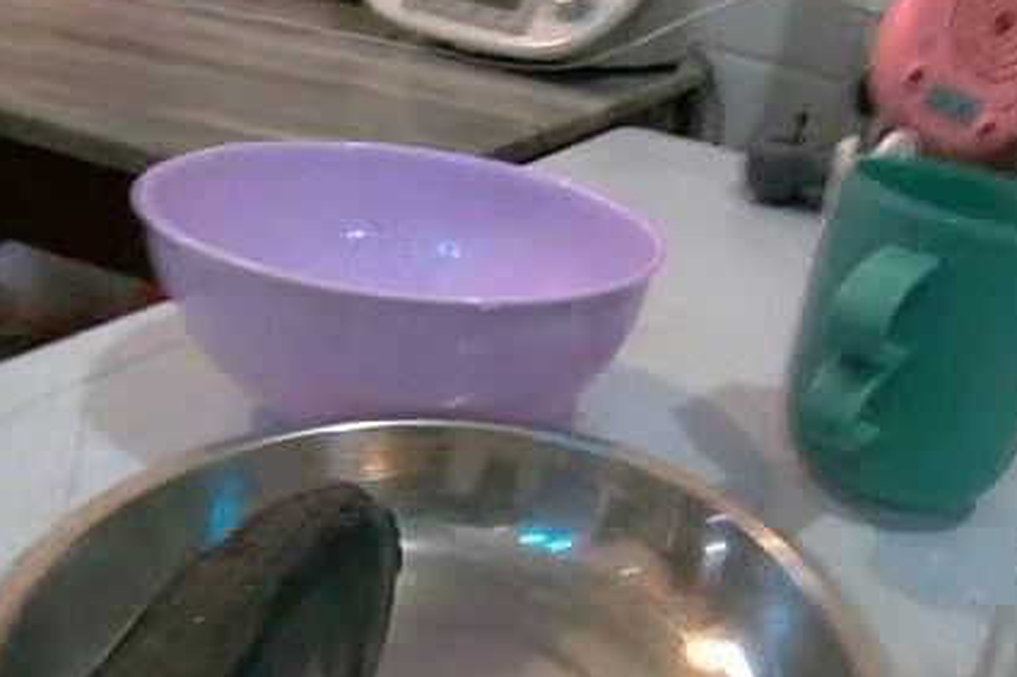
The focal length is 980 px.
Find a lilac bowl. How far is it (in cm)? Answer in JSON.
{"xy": [420, 237], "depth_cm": 32.5}
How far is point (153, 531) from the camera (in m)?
0.189
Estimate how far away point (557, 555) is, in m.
0.233
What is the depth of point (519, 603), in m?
0.223
